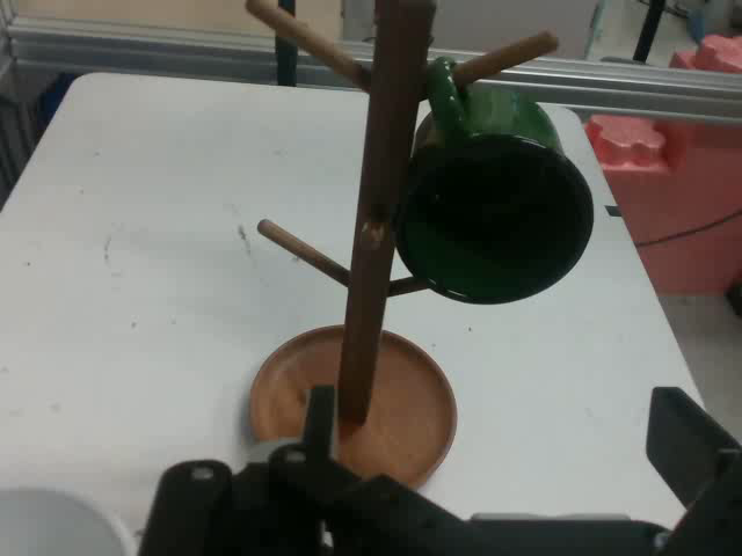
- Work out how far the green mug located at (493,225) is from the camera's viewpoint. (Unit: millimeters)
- About 385mm
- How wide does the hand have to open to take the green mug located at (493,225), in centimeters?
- About 8.2cm
